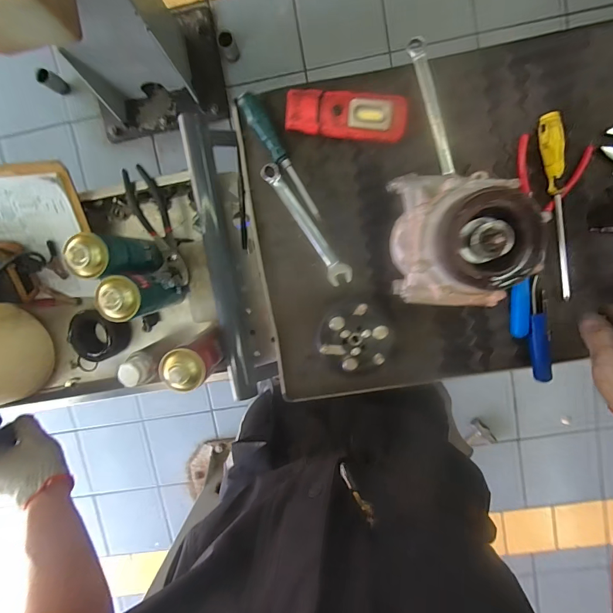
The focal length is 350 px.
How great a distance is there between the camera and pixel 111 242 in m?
0.48

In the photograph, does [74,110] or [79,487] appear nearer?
[74,110]

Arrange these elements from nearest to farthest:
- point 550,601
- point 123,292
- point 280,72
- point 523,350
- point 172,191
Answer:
point 123,292 < point 523,350 < point 172,191 < point 280,72 < point 550,601

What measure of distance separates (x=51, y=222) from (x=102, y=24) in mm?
789

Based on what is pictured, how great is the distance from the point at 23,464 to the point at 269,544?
39.8cm

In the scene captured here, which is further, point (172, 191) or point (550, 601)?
point (550, 601)

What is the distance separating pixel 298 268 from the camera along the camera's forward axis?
0.51 meters

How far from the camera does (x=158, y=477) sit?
1.47 m

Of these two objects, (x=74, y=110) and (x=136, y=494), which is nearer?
(x=74, y=110)

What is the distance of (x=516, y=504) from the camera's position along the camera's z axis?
1.45 m

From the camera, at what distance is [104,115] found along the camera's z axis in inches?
50.47

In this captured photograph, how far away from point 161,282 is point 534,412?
1485 mm

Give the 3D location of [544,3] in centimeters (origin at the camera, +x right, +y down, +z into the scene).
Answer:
(81.2, -103.4, 118.9)

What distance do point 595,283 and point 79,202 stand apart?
796 millimetres

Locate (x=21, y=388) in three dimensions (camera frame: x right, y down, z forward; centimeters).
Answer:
(-48.7, 14.1, 59.6)

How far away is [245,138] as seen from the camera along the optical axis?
0.50 meters

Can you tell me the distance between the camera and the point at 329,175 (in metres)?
0.50

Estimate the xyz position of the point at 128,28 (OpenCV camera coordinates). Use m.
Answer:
(-0.523, -0.818, 1.025)

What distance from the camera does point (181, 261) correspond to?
58.0 cm

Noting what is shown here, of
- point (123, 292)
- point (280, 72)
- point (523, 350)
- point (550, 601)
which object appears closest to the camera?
point (123, 292)

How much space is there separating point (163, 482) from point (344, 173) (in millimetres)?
1471

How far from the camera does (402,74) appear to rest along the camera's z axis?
0.47m

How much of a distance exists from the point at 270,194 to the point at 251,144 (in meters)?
0.07
